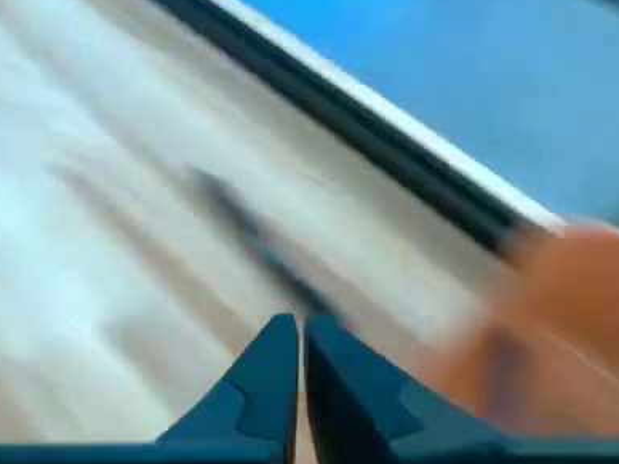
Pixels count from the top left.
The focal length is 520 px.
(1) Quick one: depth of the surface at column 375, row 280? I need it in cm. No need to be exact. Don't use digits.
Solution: Twenty-nine centimetres
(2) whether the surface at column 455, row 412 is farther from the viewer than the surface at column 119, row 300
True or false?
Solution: False
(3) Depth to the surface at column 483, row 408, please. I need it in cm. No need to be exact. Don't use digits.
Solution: Twenty-six centimetres
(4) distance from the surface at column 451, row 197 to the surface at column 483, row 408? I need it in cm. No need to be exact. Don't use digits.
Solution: Twelve centimetres
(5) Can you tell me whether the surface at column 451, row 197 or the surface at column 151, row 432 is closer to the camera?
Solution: The surface at column 151, row 432
